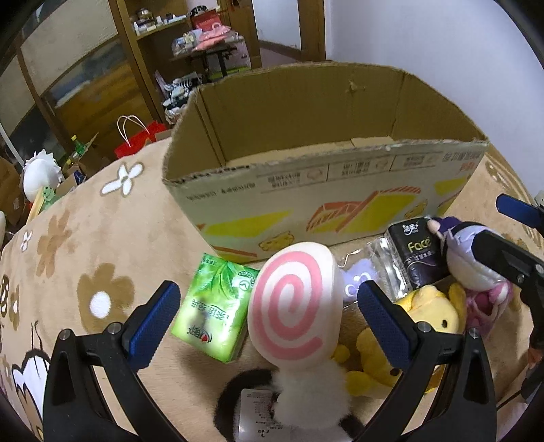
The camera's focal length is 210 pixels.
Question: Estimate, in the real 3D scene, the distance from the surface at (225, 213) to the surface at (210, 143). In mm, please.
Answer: About 119 millimetres, straight-line.

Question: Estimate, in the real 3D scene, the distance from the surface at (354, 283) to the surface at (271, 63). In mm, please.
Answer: About 2058 millimetres, straight-line.

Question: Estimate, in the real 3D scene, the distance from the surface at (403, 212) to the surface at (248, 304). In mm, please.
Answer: About 143 millimetres, straight-line.

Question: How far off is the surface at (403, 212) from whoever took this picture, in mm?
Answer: 150 millimetres from the camera.

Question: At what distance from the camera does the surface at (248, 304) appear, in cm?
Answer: It's roughly 14 centimetres from the lens.

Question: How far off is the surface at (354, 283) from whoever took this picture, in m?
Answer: It's roughly 0.15 metres from the lens.

